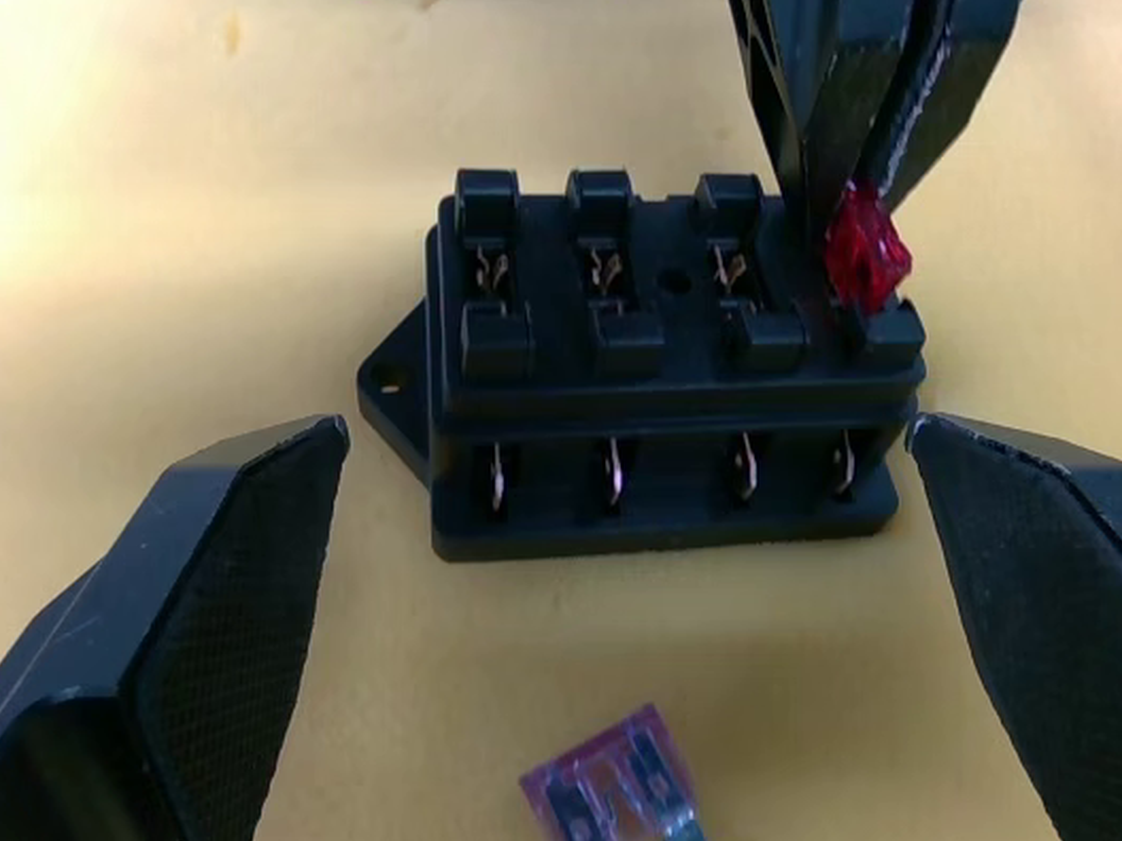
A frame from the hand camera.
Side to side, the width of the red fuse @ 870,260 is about 0.010 m.
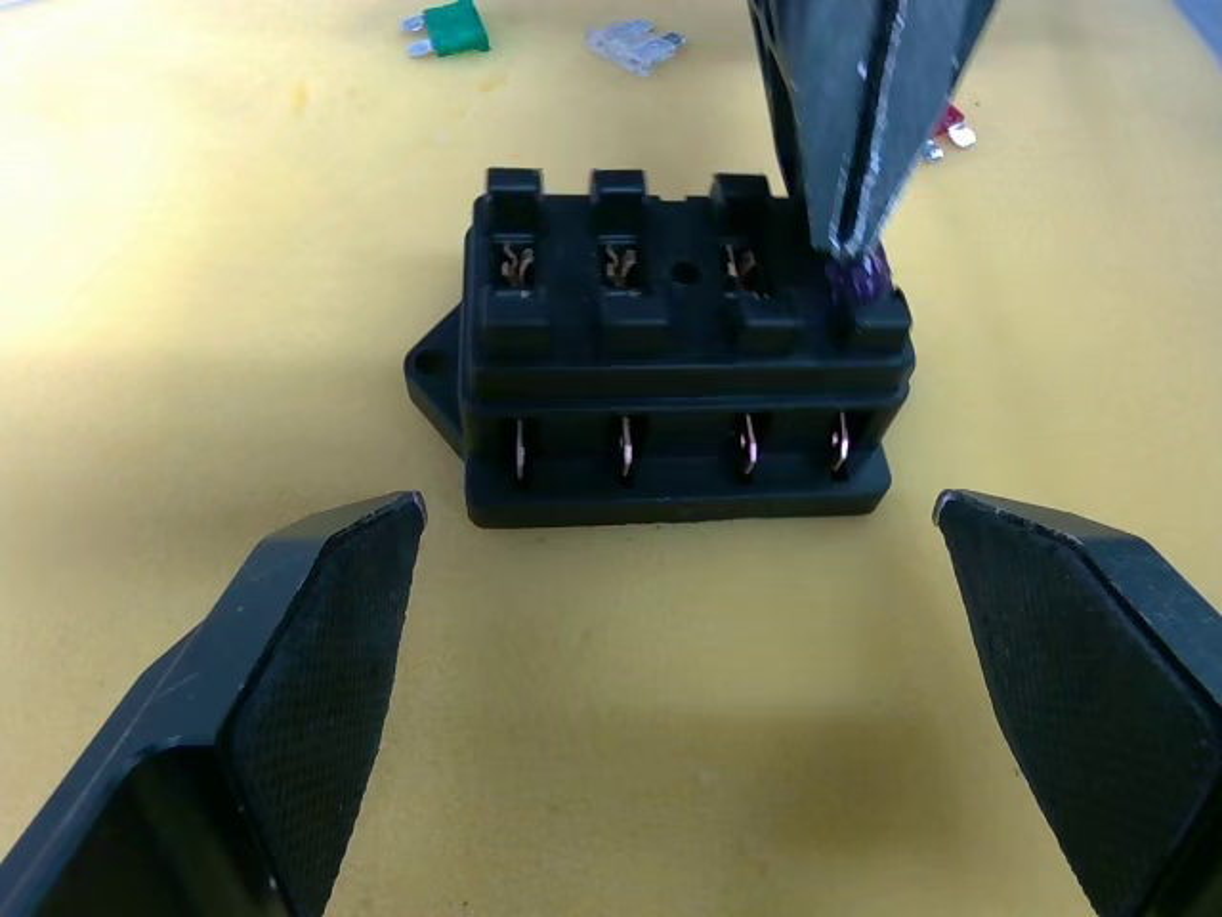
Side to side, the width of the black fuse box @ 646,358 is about 0.049 m.
